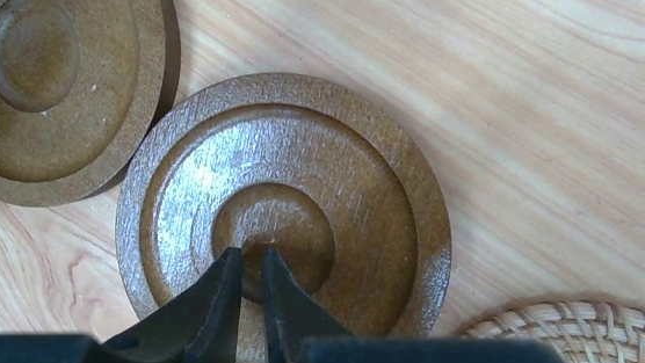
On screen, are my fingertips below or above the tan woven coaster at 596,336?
above
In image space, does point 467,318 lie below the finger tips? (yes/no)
yes
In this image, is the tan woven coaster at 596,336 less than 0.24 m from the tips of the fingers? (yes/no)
yes
